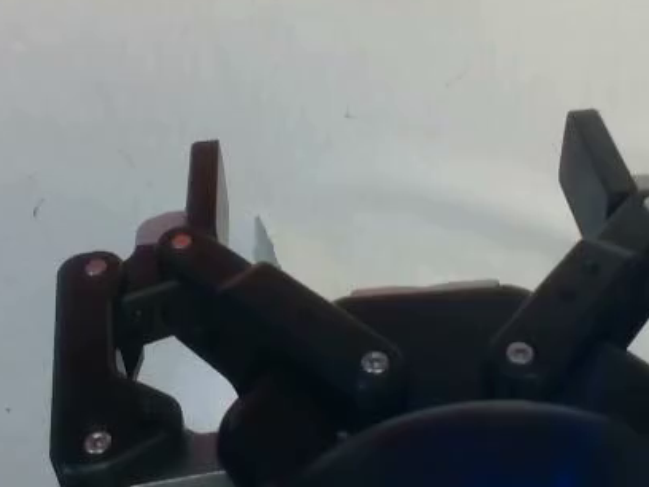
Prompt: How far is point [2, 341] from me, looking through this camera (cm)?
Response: 74 cm

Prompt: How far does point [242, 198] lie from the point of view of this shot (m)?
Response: 0.68 m

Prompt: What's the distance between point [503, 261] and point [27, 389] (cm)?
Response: 39 cm

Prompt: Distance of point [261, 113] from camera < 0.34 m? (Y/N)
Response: N

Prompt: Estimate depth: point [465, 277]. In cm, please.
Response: 74 cm

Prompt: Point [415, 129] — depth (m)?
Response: 0.66 m

